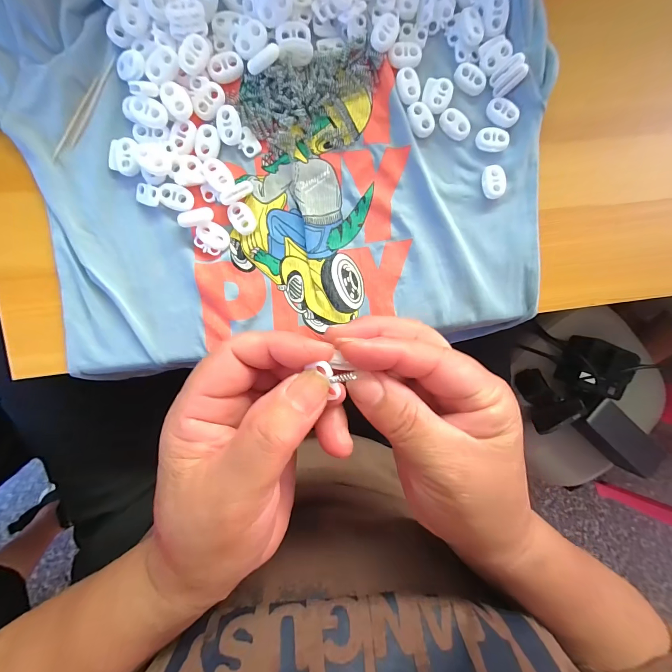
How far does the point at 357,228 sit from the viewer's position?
0.226m

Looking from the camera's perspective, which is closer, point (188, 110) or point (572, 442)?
point (188, 110)

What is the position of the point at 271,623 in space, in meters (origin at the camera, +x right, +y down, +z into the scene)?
(-0.033, 0.150, 0.171)

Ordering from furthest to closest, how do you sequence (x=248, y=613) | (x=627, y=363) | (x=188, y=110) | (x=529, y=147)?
(x=627, y=363), (x=529, y=147), (x=188, y=110), (x=248, y=613)

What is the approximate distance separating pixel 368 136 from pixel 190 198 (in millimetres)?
125

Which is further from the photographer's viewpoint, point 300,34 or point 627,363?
point 627,363

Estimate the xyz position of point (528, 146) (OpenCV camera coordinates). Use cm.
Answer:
(13.3, -13.1, 22.6)

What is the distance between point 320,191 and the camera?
22.2 centimetres

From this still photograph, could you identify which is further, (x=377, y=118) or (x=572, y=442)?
(x=572, y=442)

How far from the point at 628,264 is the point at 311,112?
263mm

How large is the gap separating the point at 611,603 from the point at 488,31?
37.4cm

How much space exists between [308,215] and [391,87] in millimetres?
101

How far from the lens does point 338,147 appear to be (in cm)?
22.2

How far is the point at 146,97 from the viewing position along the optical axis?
7.79 inches

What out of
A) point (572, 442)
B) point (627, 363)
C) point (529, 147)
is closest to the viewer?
point (529, 147)

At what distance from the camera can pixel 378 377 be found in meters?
0.146

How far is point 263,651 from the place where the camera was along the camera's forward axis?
0.161 m

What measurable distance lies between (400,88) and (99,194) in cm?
20.9

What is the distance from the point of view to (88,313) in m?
0.214

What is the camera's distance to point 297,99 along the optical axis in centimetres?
21.1

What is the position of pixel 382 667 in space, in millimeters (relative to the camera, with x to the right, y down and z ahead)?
(23, 163, 161)

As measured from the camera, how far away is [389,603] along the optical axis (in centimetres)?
18.0

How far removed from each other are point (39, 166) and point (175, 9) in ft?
0.411
